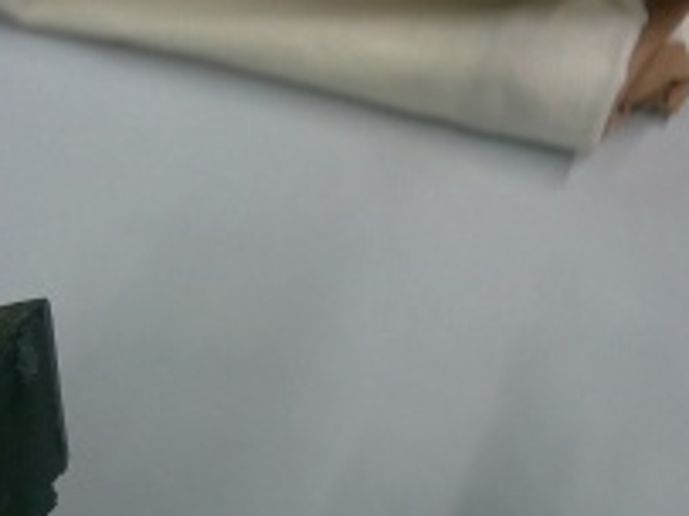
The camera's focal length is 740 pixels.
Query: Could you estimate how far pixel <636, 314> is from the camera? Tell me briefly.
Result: Looks like 17.7 centimetres.
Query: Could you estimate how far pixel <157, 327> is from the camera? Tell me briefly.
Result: 17.4 centimetres or so.
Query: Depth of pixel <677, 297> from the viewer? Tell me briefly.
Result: Estimated at 17.9 centimetres.
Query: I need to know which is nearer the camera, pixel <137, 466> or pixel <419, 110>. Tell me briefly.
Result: Closer: pixel <137, 466>
